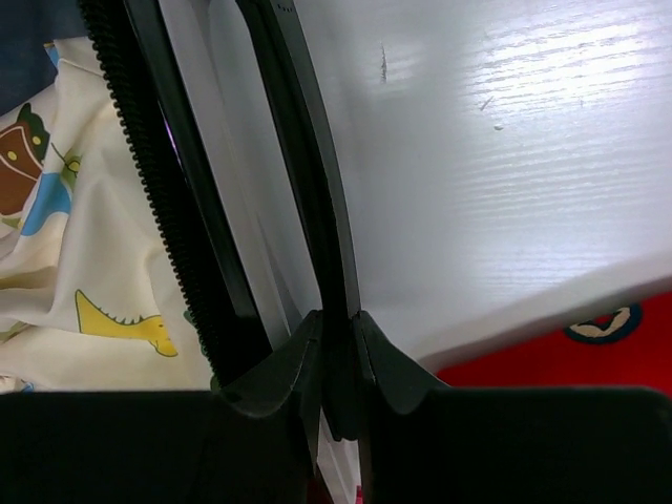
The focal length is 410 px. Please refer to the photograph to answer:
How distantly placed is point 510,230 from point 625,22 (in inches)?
3.59

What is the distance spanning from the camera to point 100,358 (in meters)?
0.246

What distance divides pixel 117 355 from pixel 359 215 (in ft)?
0.552

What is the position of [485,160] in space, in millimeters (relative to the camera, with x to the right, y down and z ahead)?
(64, -44, 186)

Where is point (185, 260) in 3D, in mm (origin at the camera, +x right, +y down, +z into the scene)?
(-48, 1, 124)

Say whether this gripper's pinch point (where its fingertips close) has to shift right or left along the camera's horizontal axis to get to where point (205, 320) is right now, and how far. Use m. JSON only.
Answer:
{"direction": "left", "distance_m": 0.041}

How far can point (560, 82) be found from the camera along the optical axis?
6.58 inches

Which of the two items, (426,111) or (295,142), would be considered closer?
(295,142)

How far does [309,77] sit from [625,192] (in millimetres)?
147

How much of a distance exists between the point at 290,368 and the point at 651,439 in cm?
7.0

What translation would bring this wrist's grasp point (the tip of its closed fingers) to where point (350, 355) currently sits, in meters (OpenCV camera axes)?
(0.005, 0.011, -0.011)

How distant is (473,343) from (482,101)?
127 millimetres

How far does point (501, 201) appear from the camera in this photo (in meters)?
0.193

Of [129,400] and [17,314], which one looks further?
[17,314]

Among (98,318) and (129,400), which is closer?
(129,400)

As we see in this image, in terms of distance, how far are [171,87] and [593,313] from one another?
0.212 m

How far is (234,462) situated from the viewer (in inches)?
1.65

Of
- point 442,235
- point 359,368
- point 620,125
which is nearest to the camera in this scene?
point 359,368

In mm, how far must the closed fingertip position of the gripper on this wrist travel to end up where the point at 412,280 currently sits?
82

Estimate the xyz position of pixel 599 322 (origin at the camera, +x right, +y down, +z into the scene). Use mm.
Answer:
(122, 31, 195)

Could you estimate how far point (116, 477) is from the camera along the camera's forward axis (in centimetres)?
3.0

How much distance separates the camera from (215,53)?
18.4cm

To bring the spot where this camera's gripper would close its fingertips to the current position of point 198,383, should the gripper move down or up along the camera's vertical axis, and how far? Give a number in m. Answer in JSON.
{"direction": "down", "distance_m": 0.052}

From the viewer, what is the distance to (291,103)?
122 millimetres

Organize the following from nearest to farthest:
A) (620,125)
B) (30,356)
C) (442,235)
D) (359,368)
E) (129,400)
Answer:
1. (129,400)
2. (359,368)
3. (620,125)
4. (442,235)
5. (30,356)

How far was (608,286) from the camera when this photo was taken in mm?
200

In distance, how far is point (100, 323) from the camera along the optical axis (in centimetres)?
22.6
